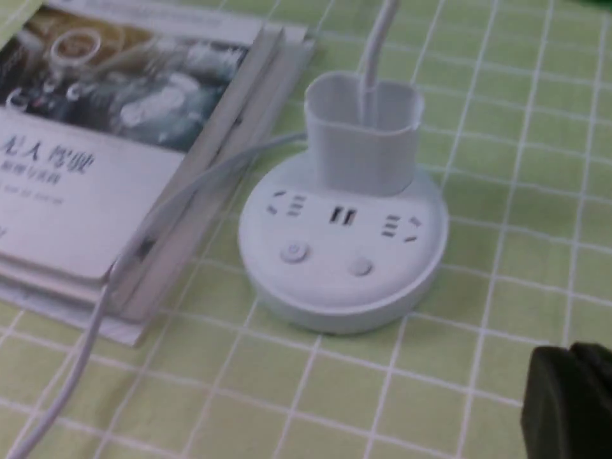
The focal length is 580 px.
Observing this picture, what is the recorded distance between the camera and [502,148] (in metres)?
0.436

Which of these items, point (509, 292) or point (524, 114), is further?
point (524, 114)

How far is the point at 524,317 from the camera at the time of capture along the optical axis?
0.357 m

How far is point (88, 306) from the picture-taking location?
388mm

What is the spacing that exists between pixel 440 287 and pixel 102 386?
217 millimetres

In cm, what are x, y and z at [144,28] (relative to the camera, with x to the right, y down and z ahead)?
(-12.9, -16.2, 48.5)

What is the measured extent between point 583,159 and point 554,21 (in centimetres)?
16.2

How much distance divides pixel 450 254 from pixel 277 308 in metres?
0.123

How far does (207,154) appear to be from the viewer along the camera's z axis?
42.6cm

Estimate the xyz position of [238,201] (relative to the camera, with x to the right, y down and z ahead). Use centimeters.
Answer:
(-4.9, -2.1, 43.0)

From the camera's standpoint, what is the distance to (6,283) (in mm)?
405

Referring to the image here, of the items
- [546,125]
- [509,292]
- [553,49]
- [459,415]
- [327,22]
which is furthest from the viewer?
[327,22]

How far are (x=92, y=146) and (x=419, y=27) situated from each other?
300 mm

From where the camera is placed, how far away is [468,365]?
0.343m

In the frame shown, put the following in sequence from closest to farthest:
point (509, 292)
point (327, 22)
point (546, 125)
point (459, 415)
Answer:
point (459, 415) → point (509, 292) → point (546, 125) → point (327, 22)

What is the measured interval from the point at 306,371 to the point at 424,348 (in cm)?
7.4

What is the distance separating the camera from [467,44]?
1.658 feet

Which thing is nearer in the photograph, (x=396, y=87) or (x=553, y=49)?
(x=396, y=87)

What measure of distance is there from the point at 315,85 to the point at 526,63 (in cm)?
23.0

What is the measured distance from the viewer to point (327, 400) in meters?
0.339

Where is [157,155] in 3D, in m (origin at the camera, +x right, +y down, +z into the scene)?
(-0.101, -0.050, 0.408)

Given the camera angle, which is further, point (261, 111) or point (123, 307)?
point (261, 111)

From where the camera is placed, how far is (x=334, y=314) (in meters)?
0.341
